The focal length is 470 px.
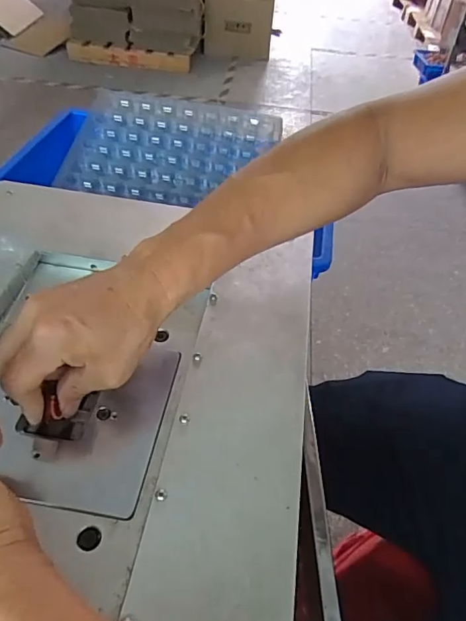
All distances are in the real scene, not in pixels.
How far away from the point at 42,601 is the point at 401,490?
417mm

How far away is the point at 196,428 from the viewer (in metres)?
0.323

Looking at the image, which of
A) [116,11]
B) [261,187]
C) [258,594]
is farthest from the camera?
[116,11]

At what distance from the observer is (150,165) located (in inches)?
25.65

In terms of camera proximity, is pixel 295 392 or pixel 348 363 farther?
pixel 348 363

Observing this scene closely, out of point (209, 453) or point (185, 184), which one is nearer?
point (209, 453)

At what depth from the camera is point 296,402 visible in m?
0.345

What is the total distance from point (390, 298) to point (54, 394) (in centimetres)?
139.3

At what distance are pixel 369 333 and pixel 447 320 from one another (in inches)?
10.29

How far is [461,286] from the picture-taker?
5.234ft

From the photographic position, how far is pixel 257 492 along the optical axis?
29.6 centimetres

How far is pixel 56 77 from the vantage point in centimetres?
252.8

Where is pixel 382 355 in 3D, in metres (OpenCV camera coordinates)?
(0.431, 0.129, 1.359)

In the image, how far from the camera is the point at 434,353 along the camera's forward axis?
53.25 inches

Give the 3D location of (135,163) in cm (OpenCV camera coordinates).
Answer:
(-13.6, -20.4, 65.3)

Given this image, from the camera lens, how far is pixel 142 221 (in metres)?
0.505

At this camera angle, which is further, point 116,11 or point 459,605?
point 116,11

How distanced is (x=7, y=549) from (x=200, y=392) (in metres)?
0.158

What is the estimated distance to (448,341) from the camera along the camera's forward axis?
4.540 ft

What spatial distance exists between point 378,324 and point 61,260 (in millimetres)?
1161

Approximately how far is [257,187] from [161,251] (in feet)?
0.282

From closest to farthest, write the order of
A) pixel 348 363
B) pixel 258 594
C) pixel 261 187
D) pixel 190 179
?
pixel 258 594
pixel 261 187
pixel 190 179
pixel 348 363

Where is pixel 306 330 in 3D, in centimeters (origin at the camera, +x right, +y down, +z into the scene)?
(6.2, 1.7, 39.8)
